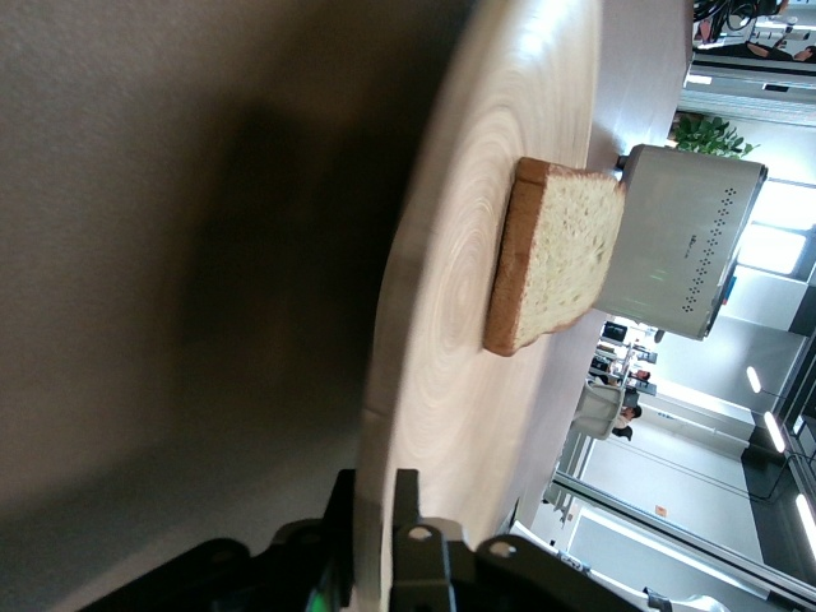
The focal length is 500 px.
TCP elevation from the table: 39 millimeters
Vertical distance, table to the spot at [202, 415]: 0 millimeters
